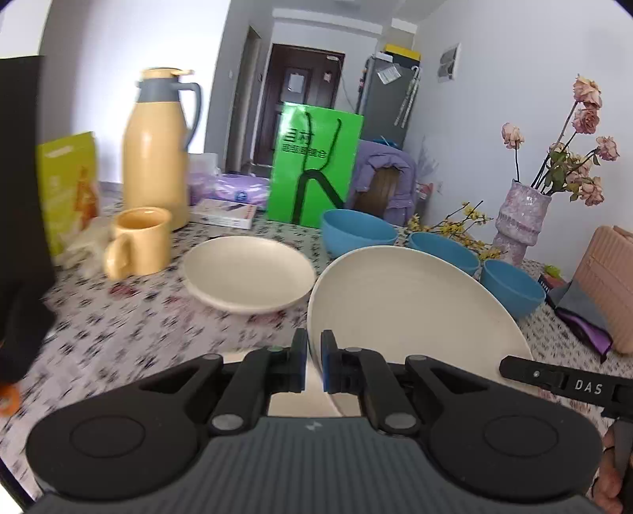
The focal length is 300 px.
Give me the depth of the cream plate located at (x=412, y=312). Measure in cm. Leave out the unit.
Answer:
23.3
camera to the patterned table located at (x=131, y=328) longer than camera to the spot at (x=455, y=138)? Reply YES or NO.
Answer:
NO
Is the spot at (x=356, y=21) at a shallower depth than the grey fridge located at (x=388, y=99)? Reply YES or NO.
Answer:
NO
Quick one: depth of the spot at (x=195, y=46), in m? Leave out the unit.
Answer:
2.117
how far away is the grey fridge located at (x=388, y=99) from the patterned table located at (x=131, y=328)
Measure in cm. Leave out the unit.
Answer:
330.6
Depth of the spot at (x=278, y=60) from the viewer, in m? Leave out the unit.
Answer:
4.114
